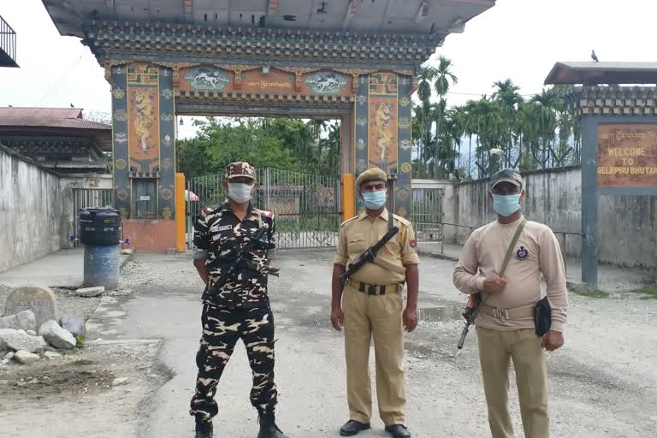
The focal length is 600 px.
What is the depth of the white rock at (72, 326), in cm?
666.0
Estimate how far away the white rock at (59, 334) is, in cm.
612.1
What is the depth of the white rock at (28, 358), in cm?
561.7
